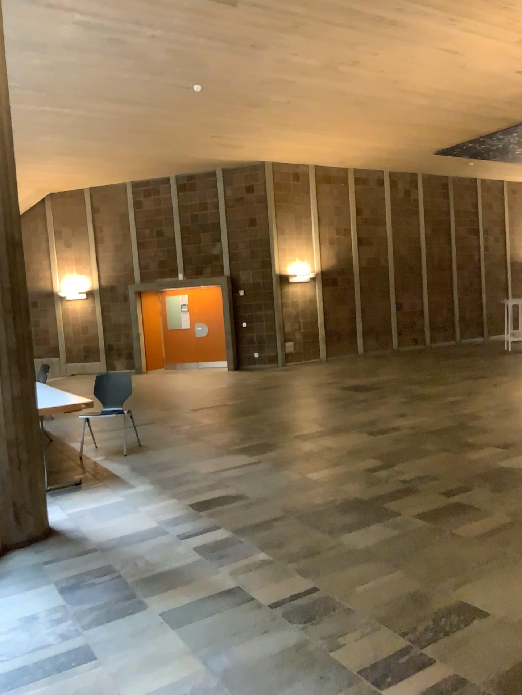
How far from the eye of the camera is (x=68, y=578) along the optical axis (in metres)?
3.22

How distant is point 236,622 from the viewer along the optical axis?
8.79ft

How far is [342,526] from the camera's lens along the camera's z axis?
370 cm

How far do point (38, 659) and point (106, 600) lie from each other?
489 mm

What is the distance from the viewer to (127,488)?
476 cm

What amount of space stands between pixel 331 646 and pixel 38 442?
2.33 metres

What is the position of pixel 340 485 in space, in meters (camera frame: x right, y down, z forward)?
(0.60, 1.08, 4.48)

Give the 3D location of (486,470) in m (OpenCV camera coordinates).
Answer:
(1.80, 1.00, 4.68)

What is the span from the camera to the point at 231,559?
3.34 metres

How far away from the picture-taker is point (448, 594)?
2.80 metres

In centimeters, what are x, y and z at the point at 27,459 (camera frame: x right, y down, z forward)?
(-151, 73, 376)

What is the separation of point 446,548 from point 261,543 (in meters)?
1.07

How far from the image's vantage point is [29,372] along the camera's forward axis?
152 inches

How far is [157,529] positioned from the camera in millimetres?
3852

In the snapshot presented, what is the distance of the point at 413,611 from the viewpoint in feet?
8.76
